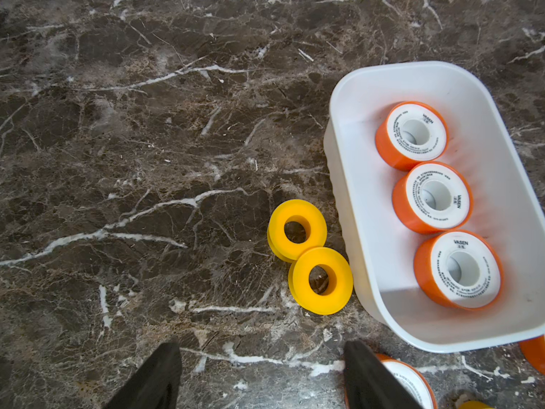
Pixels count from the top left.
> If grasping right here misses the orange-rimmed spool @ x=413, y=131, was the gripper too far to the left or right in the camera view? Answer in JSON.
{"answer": "left"}
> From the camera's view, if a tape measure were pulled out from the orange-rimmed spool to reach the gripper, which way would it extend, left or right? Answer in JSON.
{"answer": "left"}
